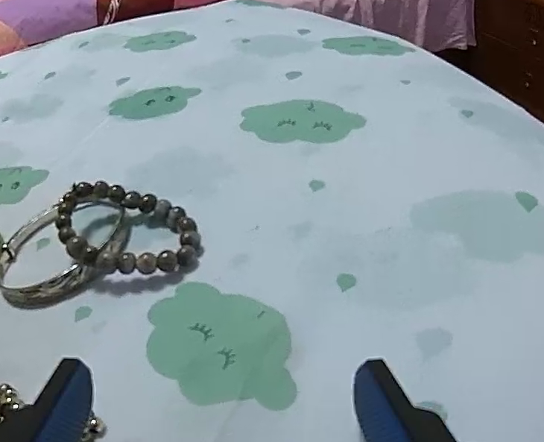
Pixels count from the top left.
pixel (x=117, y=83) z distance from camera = 13 inches
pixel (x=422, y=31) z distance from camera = 51 inches
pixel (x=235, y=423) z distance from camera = 5 inches
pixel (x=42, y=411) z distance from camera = 3 inches
